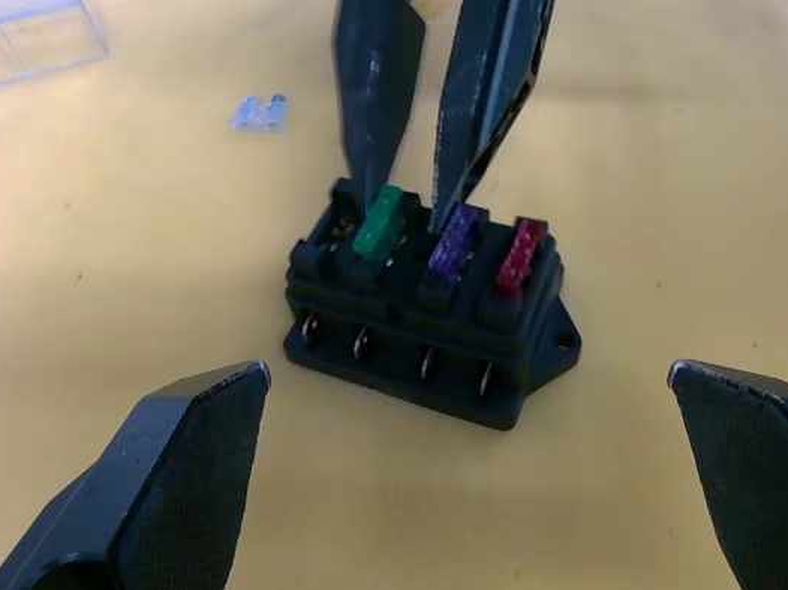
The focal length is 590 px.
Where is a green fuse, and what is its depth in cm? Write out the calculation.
Location: (379, 231)
Endpoints: (367, 260), (400, 189)
Apparent span = √((400 − 367)² + (260 − 189)²) = 78 px
Physical span ≈ 1.9 cm
Depth = focal length × physical span ÷ apparent span = 590 × 1.9 ÷ 78 = 14.4 cm
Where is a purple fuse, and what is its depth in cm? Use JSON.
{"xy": [450, 256], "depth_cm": 13.6}
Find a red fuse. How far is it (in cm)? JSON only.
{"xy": [529, 231], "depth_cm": 13.6}
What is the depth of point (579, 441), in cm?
14.7
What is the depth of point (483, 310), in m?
0.132
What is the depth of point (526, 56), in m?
0.120
